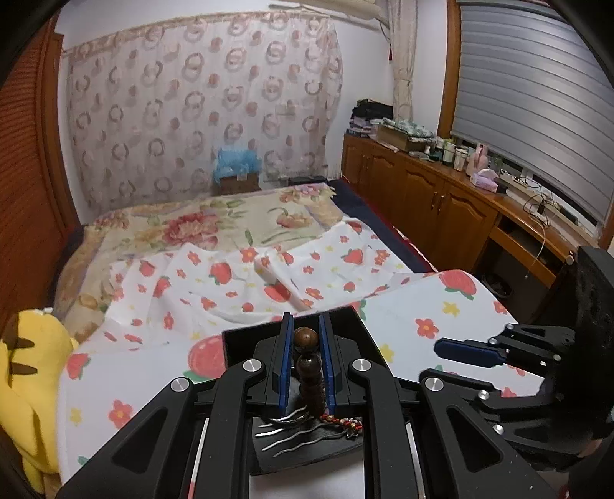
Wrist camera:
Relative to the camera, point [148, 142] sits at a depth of 134 cm.
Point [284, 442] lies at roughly 16 cm from the camera.
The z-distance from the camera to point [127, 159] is 132 cm.
